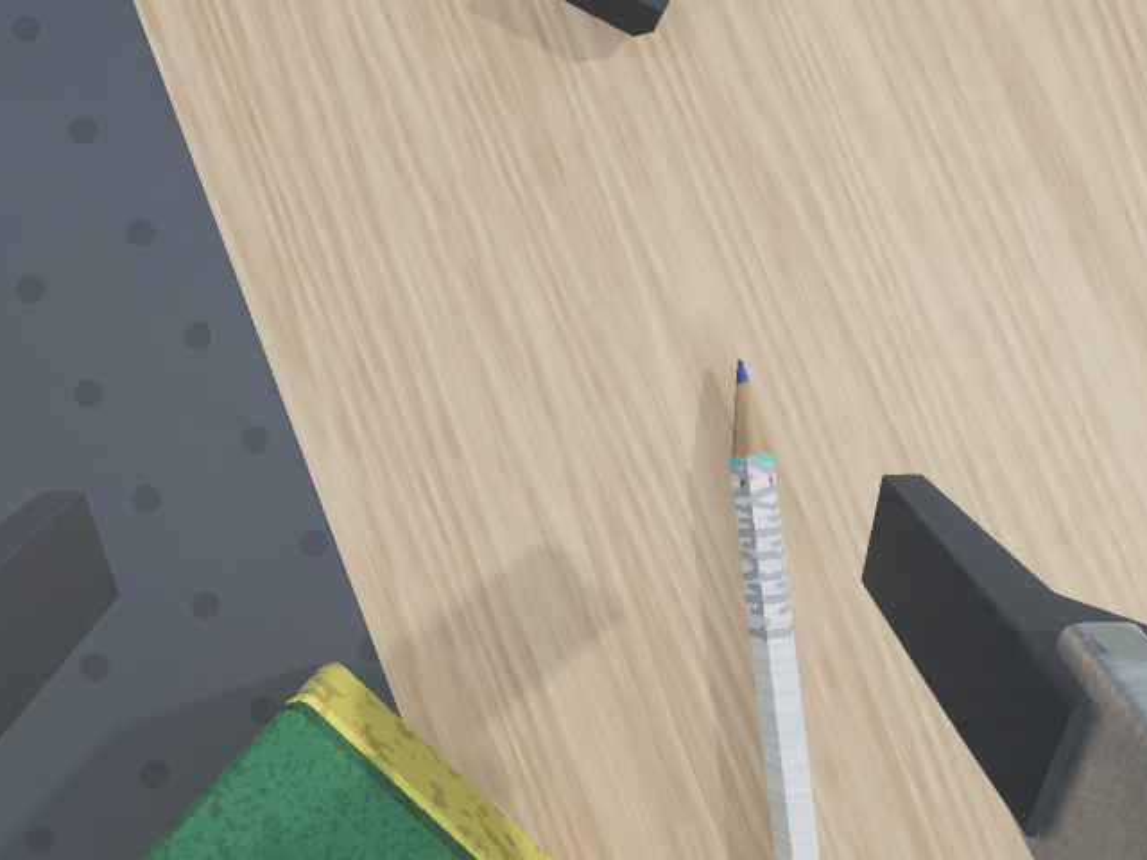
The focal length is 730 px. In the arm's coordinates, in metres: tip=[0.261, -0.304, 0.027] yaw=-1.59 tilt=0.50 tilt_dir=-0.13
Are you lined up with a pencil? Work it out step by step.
Pencil: pixel (771, 633)
Going straight down, the gripper lands at: (492, 521)
Offset right in the picture ≈ 0.047 m
Offset up in the picture ≈ -0.019 m
Picture right, in the arm's axes = (cos(yaw), sin(yaw)) = (cos(-1.59), sin(-1.59)) = (-0.019, -1.000)
Picture up, in the arm's axes = (-sin(yaw), cos(yaw)) = (1.000, -0.019)
Move = offset right × picture right + offset up × picture up = 0.047 × (-0.019, -1.000) + (-0.019) × (1.000, -0.019) = (-0.020, -0.047) m
Target = tip + move = (0.261, -0.304) + (-0.020, -0.047) = (0.241, -0.351) m
Length of the move = √((-0.020)² + (-0.047)²) = 0.051 m
Lined up (within 0.02 m)? 0.051 ≥ 0.02, so no
